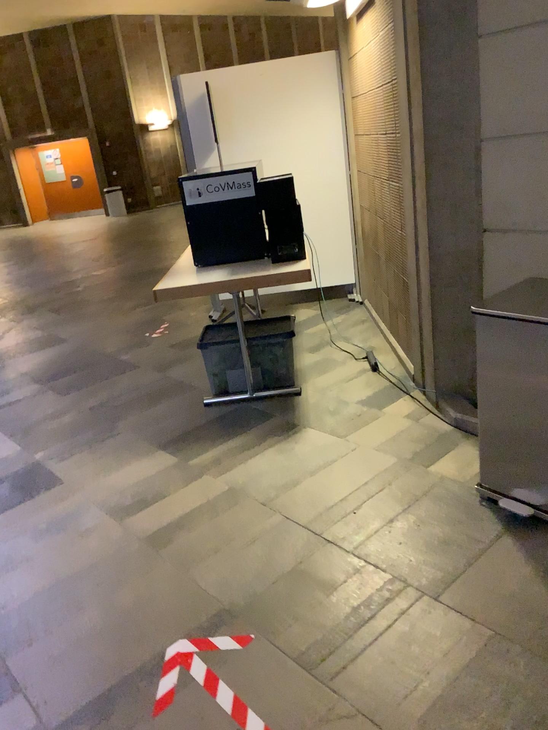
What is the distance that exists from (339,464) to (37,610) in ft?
4.34

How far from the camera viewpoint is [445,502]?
2.33 m

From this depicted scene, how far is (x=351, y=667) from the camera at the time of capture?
168 centimetres

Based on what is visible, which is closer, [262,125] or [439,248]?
[439,248]

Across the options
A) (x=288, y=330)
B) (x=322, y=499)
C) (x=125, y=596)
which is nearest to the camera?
(x=125, y=596)

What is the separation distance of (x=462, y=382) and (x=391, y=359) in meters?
0.88

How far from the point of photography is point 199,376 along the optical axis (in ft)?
13.0

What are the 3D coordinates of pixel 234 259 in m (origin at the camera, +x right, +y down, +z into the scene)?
(-0.23, -0.57, 3.55)

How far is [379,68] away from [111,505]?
2.58 meters

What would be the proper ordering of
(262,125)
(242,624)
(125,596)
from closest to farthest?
(242,624) < (125,596) < (262,125)

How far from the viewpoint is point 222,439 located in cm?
308

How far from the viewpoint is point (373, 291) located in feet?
14.7

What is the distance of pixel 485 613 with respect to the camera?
1.80 m

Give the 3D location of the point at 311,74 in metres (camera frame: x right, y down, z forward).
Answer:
(0.30, -2.19, 4.69)

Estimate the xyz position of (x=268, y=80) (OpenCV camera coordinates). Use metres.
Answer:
(-0.03, -2.15, 4.70)

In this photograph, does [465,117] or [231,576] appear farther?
[465,117]

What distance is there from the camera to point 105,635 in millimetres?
1914

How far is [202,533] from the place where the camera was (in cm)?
236

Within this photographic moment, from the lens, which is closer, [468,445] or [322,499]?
[322,499]

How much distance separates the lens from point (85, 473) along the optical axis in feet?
9.66

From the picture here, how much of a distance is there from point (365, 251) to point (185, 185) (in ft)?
5.07

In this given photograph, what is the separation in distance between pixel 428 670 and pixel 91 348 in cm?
382

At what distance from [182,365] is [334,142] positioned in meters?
2.20
